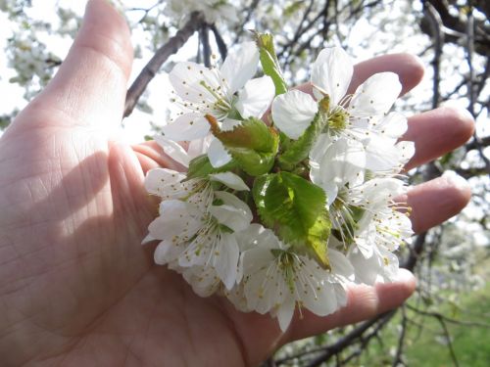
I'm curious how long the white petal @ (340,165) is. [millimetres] Roughly 17 mm.
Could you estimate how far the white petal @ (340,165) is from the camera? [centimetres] It's about 20.1 cm away.
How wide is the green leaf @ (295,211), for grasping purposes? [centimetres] 1.8 cm wide.
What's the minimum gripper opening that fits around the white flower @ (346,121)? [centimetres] 3.9 cm wide.
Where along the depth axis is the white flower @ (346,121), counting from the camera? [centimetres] I'd estimate 21.7 cm.
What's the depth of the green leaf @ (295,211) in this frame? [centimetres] 19.5 cm or so.
